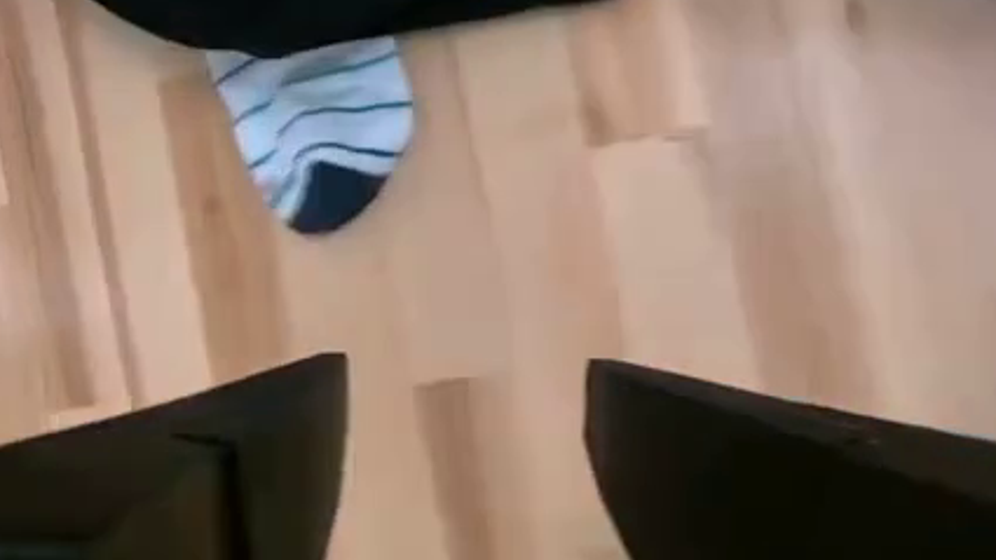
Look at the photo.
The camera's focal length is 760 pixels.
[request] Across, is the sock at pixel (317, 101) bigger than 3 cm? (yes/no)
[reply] Yes.
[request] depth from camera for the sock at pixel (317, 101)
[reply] 31.0 cm.
